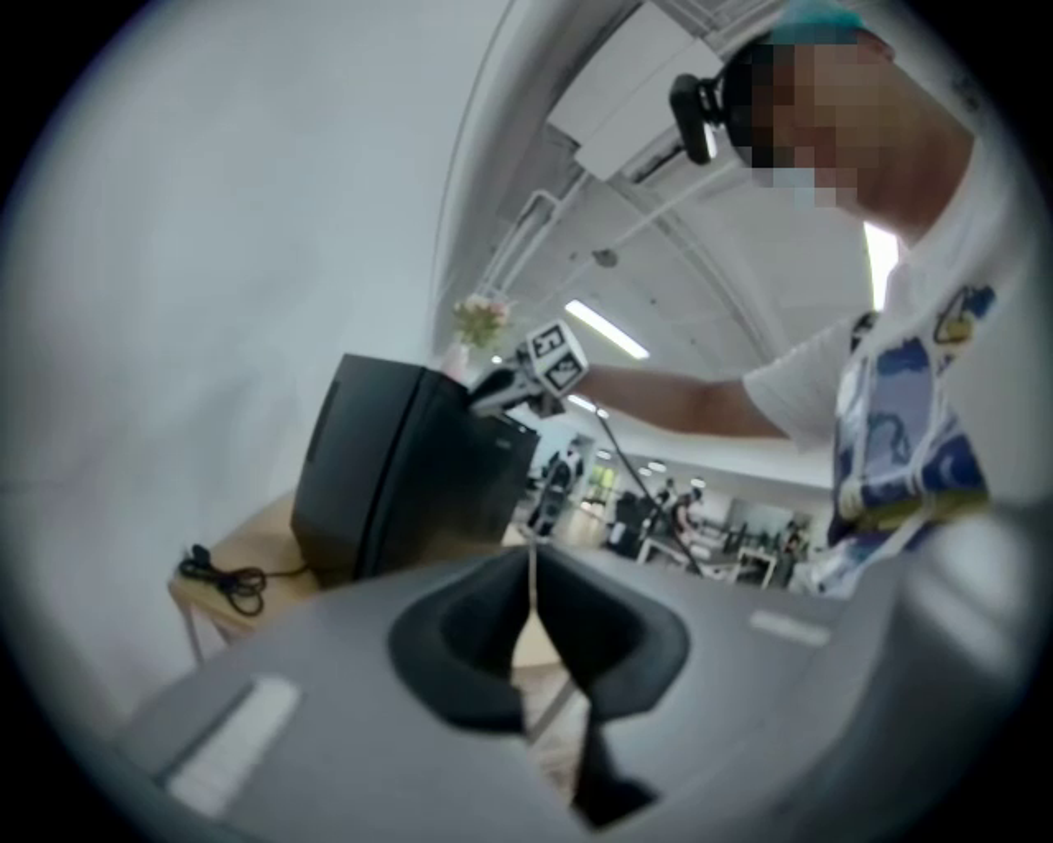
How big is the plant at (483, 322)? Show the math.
Actual span: about 12.5 cm
Edges: (455, 315), (501, 328)
Apparent span = sqrt((501 - 455)^2 + (328 - 315)^2) = 48 px
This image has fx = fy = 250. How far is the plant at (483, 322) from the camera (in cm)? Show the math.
Distance from the camera = focal length * actual span / apparent span = 250 * 12.5 / 48 = 65.1 cm
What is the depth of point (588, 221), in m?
2.129
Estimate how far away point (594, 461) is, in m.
5.154
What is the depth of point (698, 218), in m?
1.459
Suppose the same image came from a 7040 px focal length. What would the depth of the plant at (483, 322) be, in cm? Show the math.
Distance from the camera = focal length * actual span / apparent span = 7040 * 12.5 / 48 = 1833.3 cm
